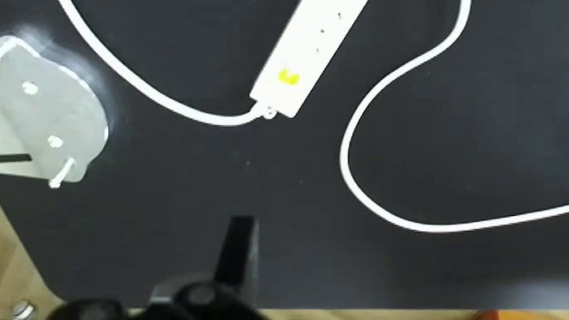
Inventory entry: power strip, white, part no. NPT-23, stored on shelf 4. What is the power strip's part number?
NPT-23
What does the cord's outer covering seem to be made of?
It seems to be made of plastic.
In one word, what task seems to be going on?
Cabling
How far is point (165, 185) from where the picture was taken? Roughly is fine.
The distance from the camera to point (165, 185) is 75 cm.
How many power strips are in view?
There is one power strip.
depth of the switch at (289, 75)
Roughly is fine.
The camera sees the switch at (289, 75) at a depth of 59 cm.
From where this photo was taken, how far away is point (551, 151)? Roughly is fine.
Measured from the camera, point (551, 151) is 63 cm away.
